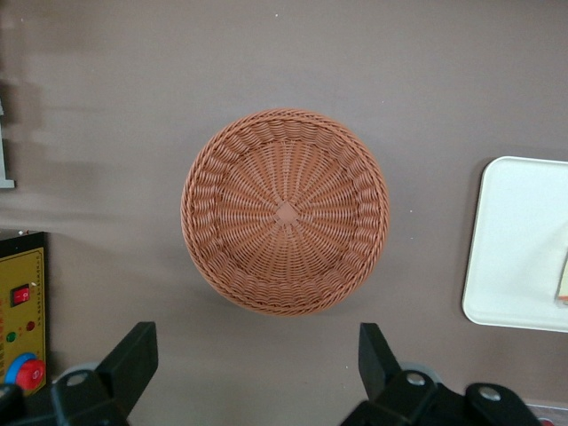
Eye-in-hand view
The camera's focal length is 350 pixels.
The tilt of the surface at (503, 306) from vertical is 90 deg.
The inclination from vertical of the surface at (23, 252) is 2 deg.
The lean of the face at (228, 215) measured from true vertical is 87 deg.
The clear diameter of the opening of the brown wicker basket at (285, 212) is 10.7 inches.
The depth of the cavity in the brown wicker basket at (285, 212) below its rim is 1.8 inches.
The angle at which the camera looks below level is 84 deg.
